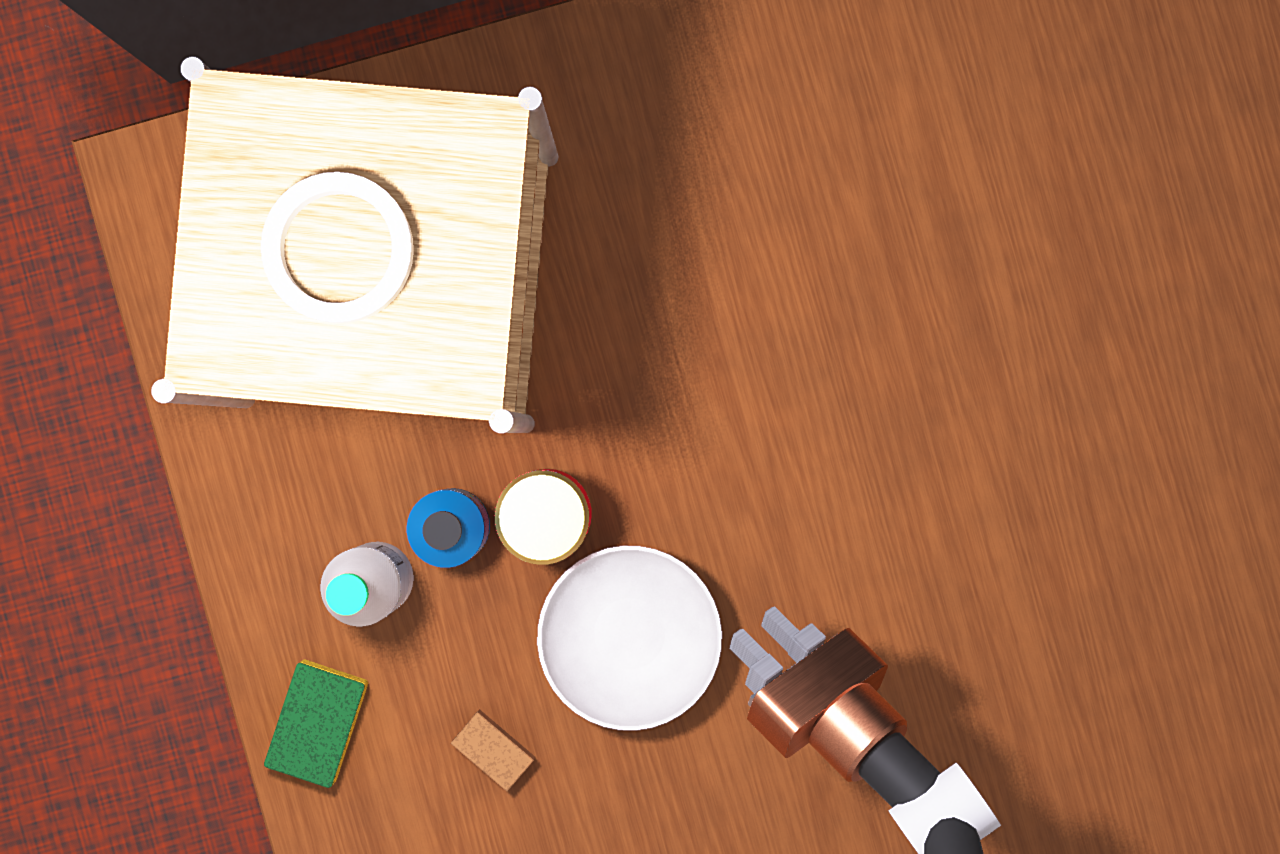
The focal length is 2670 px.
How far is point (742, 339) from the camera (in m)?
2.20
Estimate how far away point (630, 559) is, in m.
2.17
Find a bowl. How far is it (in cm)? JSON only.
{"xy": [629, 638], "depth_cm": 219.3}
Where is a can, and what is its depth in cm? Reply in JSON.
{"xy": [543, 516], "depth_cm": 208.8}
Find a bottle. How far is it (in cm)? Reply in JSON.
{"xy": [366, 583], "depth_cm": 198.9}
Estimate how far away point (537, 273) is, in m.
2.18
